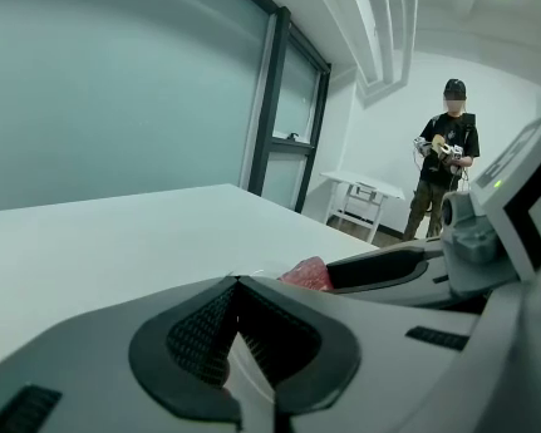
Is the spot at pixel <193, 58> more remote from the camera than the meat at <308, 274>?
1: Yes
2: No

1

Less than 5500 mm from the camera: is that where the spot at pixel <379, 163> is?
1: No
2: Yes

2

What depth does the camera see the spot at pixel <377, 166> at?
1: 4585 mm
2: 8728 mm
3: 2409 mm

3

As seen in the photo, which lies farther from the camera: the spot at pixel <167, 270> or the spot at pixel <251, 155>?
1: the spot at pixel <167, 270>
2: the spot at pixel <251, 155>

2

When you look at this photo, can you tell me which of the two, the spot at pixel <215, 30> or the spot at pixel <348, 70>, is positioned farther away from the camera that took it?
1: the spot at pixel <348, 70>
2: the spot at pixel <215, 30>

1

